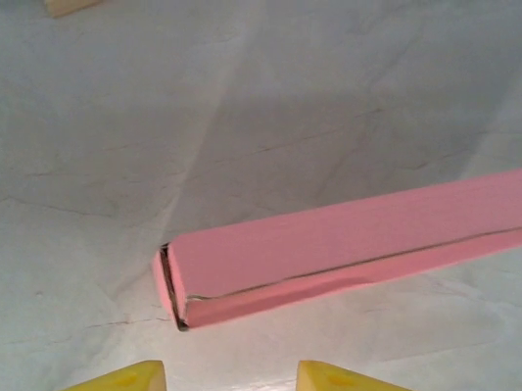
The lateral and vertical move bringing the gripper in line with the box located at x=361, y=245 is 46 mm right and 10 mm up.
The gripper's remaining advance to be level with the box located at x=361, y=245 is 51 mm.
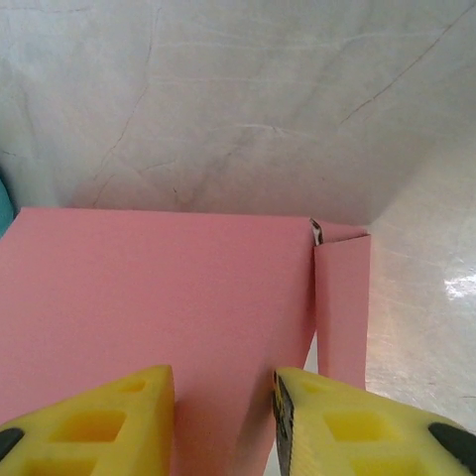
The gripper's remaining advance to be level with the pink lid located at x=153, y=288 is 44 mm.
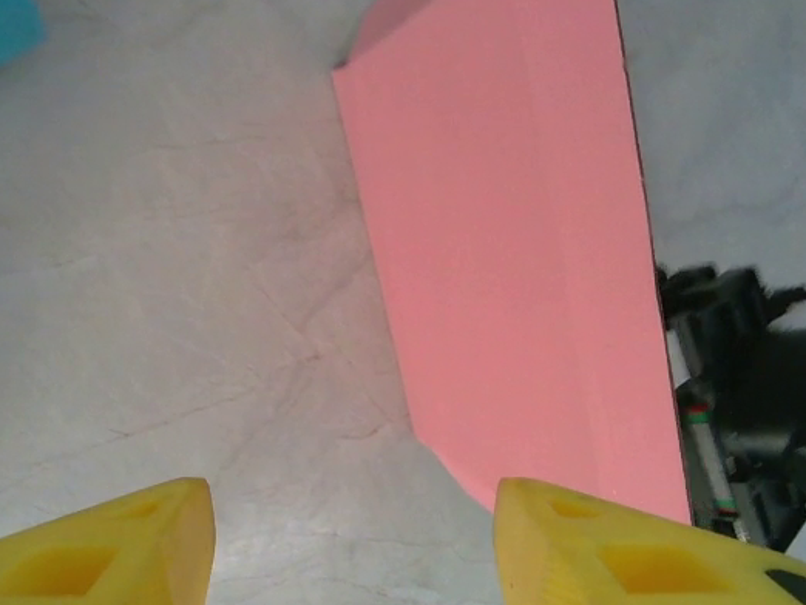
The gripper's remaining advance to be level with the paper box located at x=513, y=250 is 117 mm.
